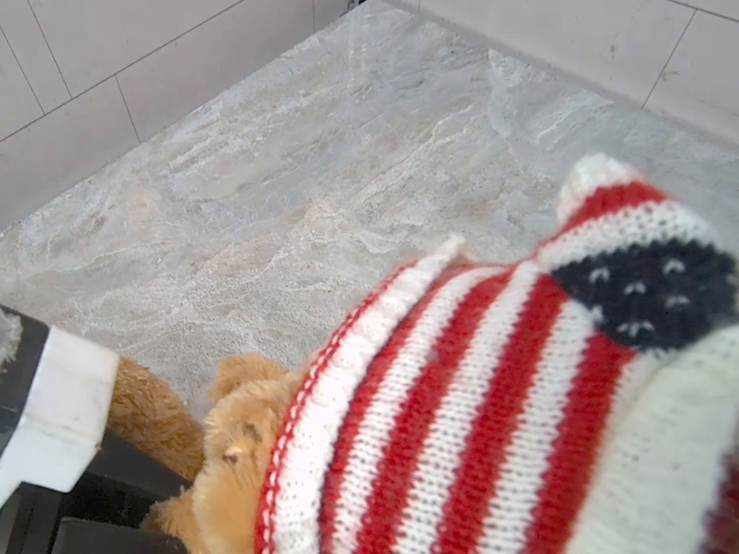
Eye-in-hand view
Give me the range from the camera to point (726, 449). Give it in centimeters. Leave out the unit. 9.4
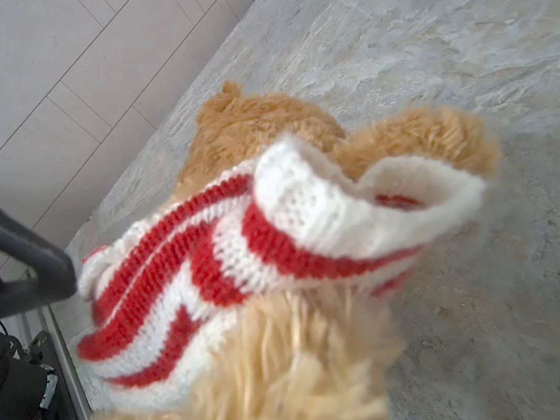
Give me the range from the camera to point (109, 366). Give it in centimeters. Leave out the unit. 10.2
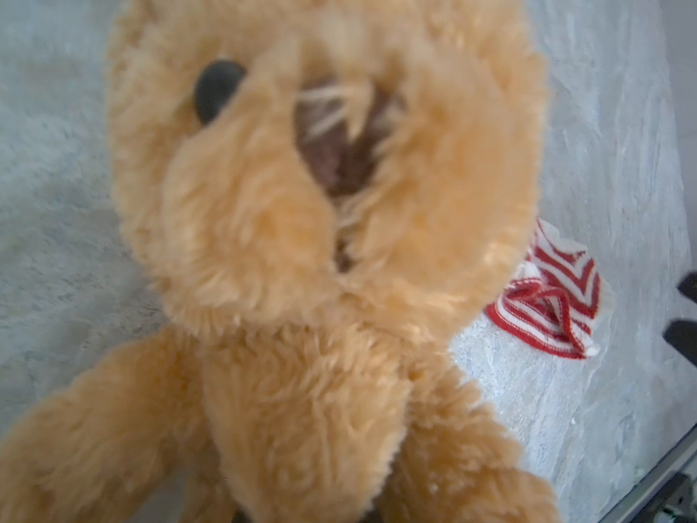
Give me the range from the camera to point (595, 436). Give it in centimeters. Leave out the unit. 35.0
